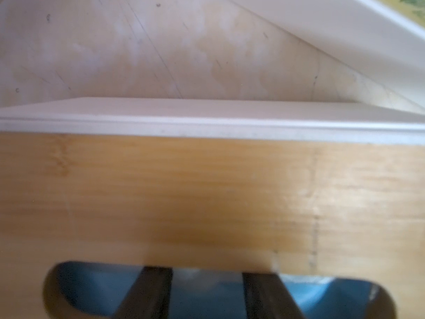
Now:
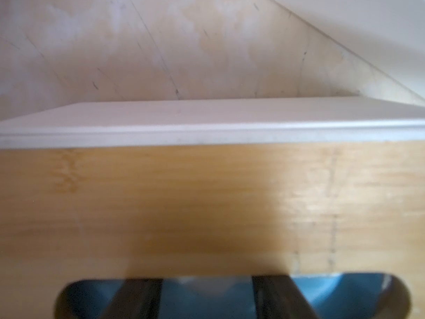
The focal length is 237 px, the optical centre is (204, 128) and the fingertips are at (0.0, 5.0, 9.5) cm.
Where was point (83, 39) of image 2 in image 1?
[104, 72]
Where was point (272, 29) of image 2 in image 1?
[282, 55]
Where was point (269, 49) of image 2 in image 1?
[279, 75]
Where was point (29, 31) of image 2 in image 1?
[58, 67]
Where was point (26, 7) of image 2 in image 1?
[55, 46]
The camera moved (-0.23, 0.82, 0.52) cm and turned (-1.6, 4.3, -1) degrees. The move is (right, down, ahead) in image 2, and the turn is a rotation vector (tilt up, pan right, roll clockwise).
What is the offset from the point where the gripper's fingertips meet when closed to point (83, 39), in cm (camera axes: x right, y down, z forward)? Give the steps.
In image 1: (104, 72)
Lens distortion: small, but non-square pixels can throw off triangulation
Depth by eye ≈ 11.4 cm
Right of the camera ≈ -5.9 cm
Down from the camera ≈ -4.0 cm
Offset = (right, down, depth) - fingertips = (-5.9, -4.0, 11.4) - (0.0, 5.0, 9.5) = (-5.9, -9.0, 1.9) cm
If I closed now, would that point be between the fingertips? no
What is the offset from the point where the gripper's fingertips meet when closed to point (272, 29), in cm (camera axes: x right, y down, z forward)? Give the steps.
In image 1: (282, 55)
Lens distortion: small
Without the rotation = (282, 55) rotated by (1.6, -4.3, 1) degrees = (265, 51)
Disparity in y = 51 - 29 = 22 px
Pixels from centre = 51 - 128 = -77 px
Depth = (focal length × move down - pixels from centre × move ahead) / disparity = (237 × 0.82 - (-77) × 0.52) / 22 = (194.34 - (-40.04)) / 22 = 234.38 / 22 = 10.7 cm
Right of the camera ≈ 3.0 cm
Down from the camera ≈ -4.2 cm
Offset = (right, down, depth) - fingertips = (3.0, -4.2, 10.7) - (0.0, 5.0, 9.5) = (3.0, -9.2, 1.2) cm
If I closed now, would that point be between the fingertips? no
